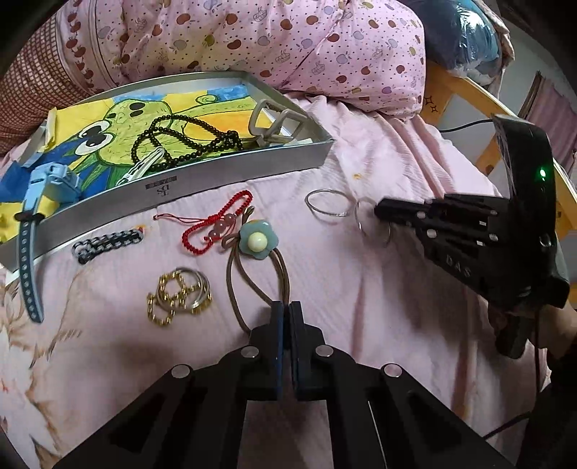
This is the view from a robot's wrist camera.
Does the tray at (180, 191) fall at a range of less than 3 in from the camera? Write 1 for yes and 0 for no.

0

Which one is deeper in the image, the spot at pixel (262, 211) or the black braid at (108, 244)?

Looks like the spot at pixel (262, 211).

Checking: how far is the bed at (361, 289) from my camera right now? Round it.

Looks like 6 in.

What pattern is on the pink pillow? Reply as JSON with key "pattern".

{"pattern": "brown spots and small hearts"}

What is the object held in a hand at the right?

It is a black robotic gripper device.

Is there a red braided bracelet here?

Yes, there is.

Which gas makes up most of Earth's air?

Nitrogen

